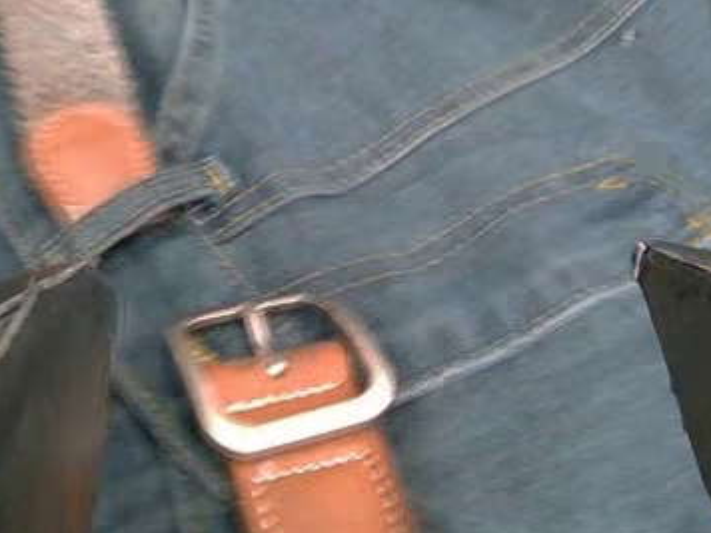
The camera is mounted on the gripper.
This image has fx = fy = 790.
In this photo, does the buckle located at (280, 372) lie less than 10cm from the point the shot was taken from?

No.

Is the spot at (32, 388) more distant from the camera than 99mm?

No.

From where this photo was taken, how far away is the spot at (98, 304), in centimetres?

9.2cm.

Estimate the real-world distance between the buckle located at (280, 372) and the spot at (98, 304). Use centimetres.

8.7cm.

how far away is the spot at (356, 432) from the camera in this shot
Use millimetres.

173mm.

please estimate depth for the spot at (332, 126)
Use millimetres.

229mm.

